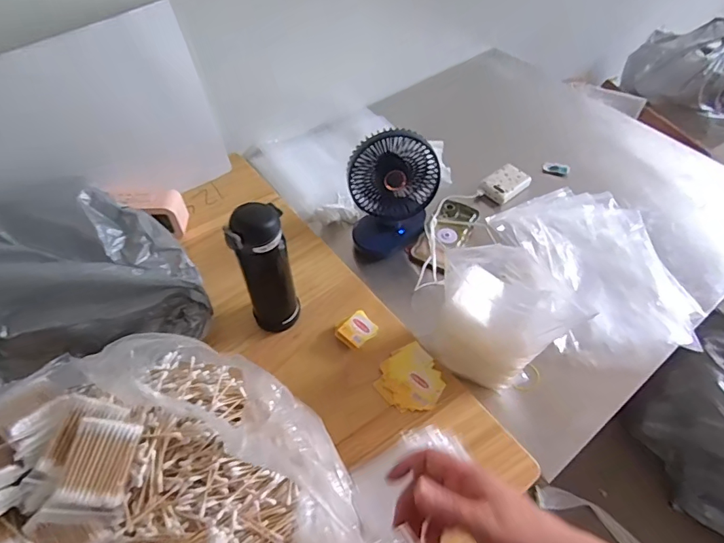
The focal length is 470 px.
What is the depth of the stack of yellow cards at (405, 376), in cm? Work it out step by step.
Edges: (389, 356), (433, 408)
Real span ≈ 9.3 cm
Apparent span = √((433 − 389)² + (408 − 356)²) = 68 px
Depth = focal length × real span ÷ apparent span = 470 × 9.3 ÷ 68 = 64.3 cm
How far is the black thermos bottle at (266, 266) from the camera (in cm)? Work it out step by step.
Edges: (248, 202), (274, 332)
Real span ≈ 17.4 cm
Apparent span = √((274 − 248)² + (332 − 202)²) = 133 px
Depth = focal length × real span ÷ apparent span = 470 × 17.4 ÷ 133 = 61.5 cm
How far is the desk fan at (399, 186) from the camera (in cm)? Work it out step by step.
Edges: (388, 129), (388, 256)
Real span ≈ 21.2 cm
Apparent span = 256 − 129 = 127 px
Depth = focal length × real span ÷ apparent span = 470 × 21.2 ÷ 127 = 78.5 cm
